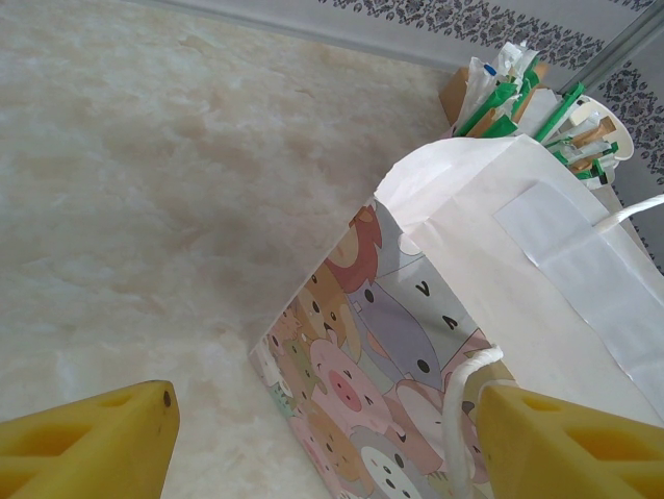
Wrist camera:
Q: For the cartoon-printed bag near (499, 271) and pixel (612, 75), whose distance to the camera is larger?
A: pixel (612, 75)
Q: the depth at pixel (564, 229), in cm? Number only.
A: 22.3
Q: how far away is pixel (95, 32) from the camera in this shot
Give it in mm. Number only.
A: 477
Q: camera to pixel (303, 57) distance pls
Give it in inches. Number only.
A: 23.6
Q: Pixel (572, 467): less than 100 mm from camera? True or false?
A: True
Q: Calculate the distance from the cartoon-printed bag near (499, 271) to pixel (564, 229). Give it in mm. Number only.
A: 50
